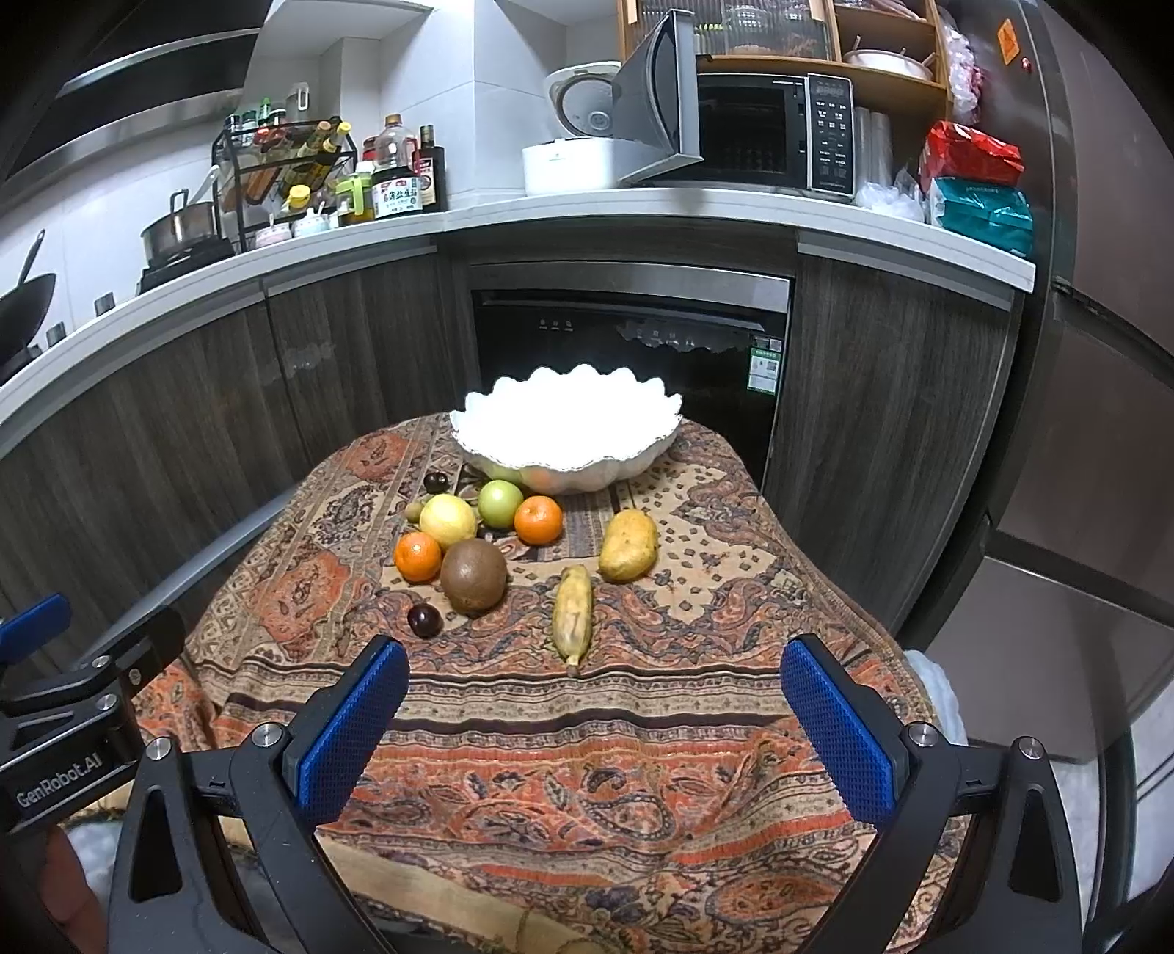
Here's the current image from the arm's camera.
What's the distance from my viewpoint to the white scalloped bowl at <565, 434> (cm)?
About 61.1 cm.
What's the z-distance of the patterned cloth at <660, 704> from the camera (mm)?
About 292 mm.
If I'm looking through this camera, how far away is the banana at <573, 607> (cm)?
About 34.1 cm.
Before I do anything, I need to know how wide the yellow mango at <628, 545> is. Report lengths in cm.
About 5.0 cm.
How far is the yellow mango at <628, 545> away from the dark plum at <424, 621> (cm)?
About 18.3 cm.
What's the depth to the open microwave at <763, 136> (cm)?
About 57.1 cm.
